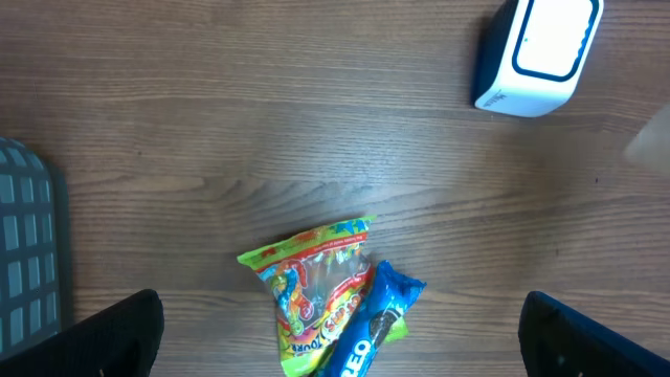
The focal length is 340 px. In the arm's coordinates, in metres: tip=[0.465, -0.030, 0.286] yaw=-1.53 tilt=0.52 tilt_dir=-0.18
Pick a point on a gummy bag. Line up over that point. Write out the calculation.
Gummy bag: pixel (315, 270)
Where the gripper would land: (303, 234)
Gap right in the image: about 0.012 m
Gap up in the image: about -0.034 m
Image right, in the arm's axes = (cos(yaw), sin(yaw)) = (cos(-1.53), sin(-1.53)) = (0.041, -0.999)
Image up, in the arm's axes = (-sin(yaw), cos(yaw)) = (0.999, 0.041)
Move = gap right * image right + gap up * image up = 0.012 * (0.041, -0.999) + (-0.034) * (0.999, 0.041) = (-0.033, -0.013) m
Goal = tip + move = (0.465, -0.030) + (-0.033, -0.013) = (0.432, -0.043) m
Distance to move = sqrt((-0.033)^2 + (-0.013)^2) = 0.035 m
Lined up to begin with (within 0.02 m)? 0.035 >= 0.02, so no
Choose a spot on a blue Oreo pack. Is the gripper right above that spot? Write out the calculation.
Blue Oreo pack: pixel (396, 288)
Where the gripper would land: (303, 234)
Gap right in the image: about 0.093 m
Gap up in the image: about -0.053 m
Image right, in the arm's axes = (cos(yaw), sin(yaw)) = (cos(-1.53), sin(-1.53)) = (0.041, -0.999)
Image up, in the arm's axes = (-sin(yaw), cos(yaw)) = (0.999, 0.041)
Move = gap right * image right + gap up * image up = 0.093 * (0.041, -0.999) + (-0.053) * (0.999, 0.041) = (-0.049, -0.095) m
Goal = tip + move = (0.465, -0.030) + (-0.049, -0.095) = (0.416, -0.125) m
Distance to move = sqrt((-0.049)^2 + (-0.095)^2) = 0.107 m
Lined up (within 0.02 m)? 0.107 >= 0.02, so no
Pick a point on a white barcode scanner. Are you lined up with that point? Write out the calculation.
White barcode scanner: pixel (538, 38)
Where the gripper would land: (303, 234)
Gap right in the image: about 0.230 m
Gap up in the image: about 0.201 m
Image right, in the arm's axes = (cos(yaw), sin(yaw)) = (cos(-1.53), sin(-1.53)) = (0.041, -0.999)
Image up, in the arm's axes = (-sin(yaw), cos(yaw)) = (0.999, 0.041)
Move = gap right * image right + gap up * image up = 0.230 * (0.041, -0.999) + 0.201 * (0.999, 0.041) = (0.210, -0.222) m
Goal = tip + move = (0.465, -0.030) + (0.210, -0.222) = (0.675, -0.252) m
Distance to move = sqrt(0.210^2 + (-0.222)^2) = 0.306 m
Lined up (within 0.02 m)? 0.306 >= 0.02, so no
